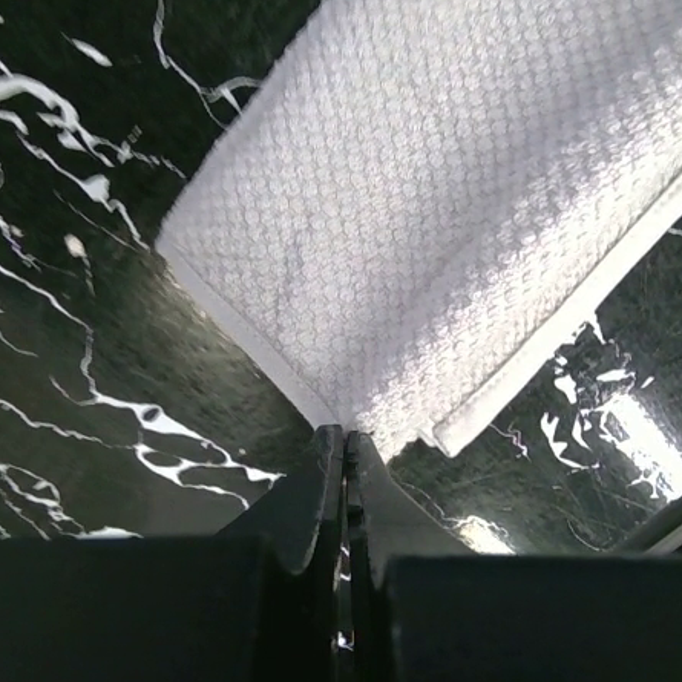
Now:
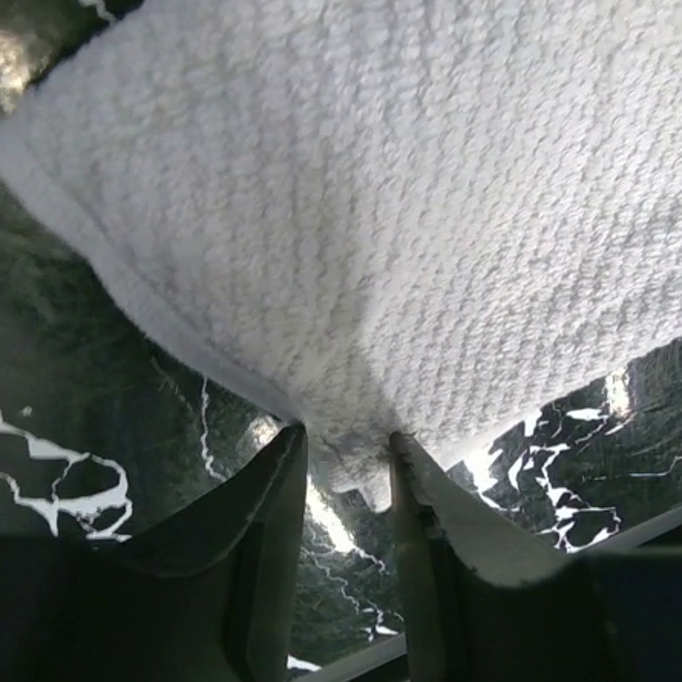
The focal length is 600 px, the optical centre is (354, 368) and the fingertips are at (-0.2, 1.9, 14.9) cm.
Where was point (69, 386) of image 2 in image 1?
[261, 431]
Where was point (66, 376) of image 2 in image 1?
[258, 425]
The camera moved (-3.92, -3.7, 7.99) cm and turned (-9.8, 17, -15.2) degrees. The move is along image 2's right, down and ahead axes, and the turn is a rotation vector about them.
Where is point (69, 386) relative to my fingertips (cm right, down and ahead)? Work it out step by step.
In image 1: (261, 431)
Lens distortion: small
With the camera's turn undone = (261, 431) rotated by (9.8, -17, 15.2) degrees = (65, 275)
Parallax in y = 275 - 386 = -111 px
Pixels from centre = 275 - 368 = -93 px
Depth = (focal length * move down - pixels from centre * move ahead) / parallax = (600 * (-3.7) - (-93) * 7.99) / (-111) = (-2220 - (-743.07)) / (-111) = -1476.93 / (-111) = 13.3 cm
Right of the camera = (x - centre x) * depth / focal length = (69 - 354) * 13.3 / 600 = -6.3 cm
Down from the camera = (y - centre y) * depth / focal length = (386 - 368) * 13.3 / 600 = 0.4 cm
From the fingertips = (right, down, depth) - fingertips = (-6.3, 0.4, 13.3) - (-0.2, 1.9, 14.9) = (-6.1, -1.5, -1.6) cm
Between the fingers? no
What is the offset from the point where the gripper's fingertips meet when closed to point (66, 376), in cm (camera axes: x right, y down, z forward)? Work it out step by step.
In image 1: (258, 425)
Lens distortion: small
With the camera's turn undone = (258, 425) rotated by (9.8, -17, 15.2) degrees = (63, 268)
Parallax in y = 268 - 376 = -108 px
Pixels from centre = 268 - 368 = -100 px
Depth = (focal length * move down - pixels from centre * move ahead) / parallax = (600 * (-3.7) - (-100) * 7.99) / (-108) = (-2220 - (-799)) / (-108) = -1421 / (-108) = 13.2 cm
Right of the camera = (x - centre x) * depth / focal length = (66 - 354) * 13.2 / 600 = -6.3 cm
Down from the camera = (y - centre y) * depth / focal length = (376 - 368) * 13.2 / 600 = 0.2 cm
From the fingertips = (right, down, depth) - fingertips = (-6.3, 0.2, 13.2) - (-0.2, 1.9, 14.9) = (-6.1, -1.7, -1.7) cm
Between the fingers? no
